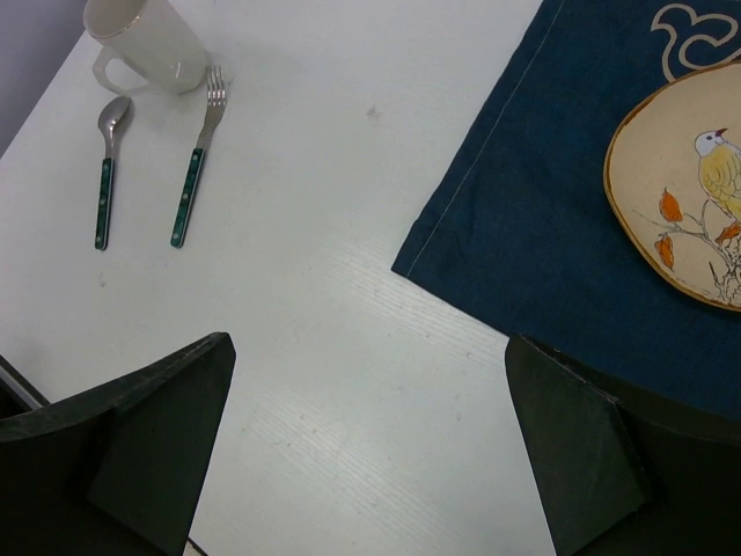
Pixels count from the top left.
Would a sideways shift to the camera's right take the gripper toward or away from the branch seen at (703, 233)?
Toward.
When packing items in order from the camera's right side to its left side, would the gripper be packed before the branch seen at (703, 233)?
No.
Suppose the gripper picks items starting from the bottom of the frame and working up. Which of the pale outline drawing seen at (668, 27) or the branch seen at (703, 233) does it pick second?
The pale outline drawing.
